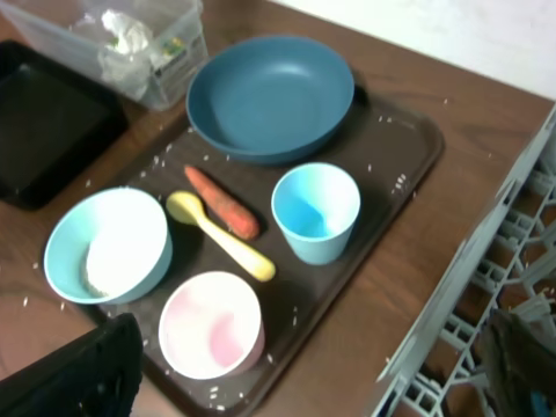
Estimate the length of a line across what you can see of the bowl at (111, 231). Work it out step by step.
Actual span ≈ 12.3 cm
Edges: (47, 248), (171, 243)
Span in the image = sqrt((171 - 47)^2 + (248 - 243)^2) = 124 px
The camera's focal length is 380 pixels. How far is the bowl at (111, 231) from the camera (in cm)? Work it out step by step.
Depth = focal length * actual span / span in the image = 380 * 12.3 / 124 = 37.7 cm
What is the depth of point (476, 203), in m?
0.408
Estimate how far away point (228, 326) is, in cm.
33.9
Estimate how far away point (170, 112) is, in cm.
50.9
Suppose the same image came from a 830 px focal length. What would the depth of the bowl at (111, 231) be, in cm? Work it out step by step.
Depth = focal length * actual span / span in the image = 830 * 12.3 / 124 = 82.3 cm
